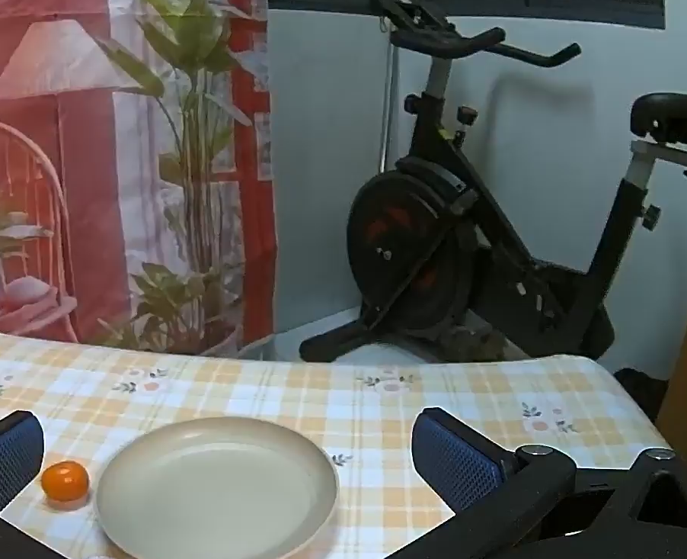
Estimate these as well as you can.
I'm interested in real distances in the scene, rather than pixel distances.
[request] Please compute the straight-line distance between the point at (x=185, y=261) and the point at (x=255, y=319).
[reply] 26.1 centimetres
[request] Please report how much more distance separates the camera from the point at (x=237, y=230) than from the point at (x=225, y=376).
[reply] 53.5 centimetres
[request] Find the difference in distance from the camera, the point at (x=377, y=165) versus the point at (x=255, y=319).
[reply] 55.8 centimetres
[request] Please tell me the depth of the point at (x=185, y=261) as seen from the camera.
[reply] 108.0 centimetres
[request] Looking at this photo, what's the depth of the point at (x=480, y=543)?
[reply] 6.7 centimetres
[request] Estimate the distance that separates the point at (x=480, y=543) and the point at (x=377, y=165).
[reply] 182.0 centimetres
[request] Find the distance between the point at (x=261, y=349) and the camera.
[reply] 134.6 centimetres
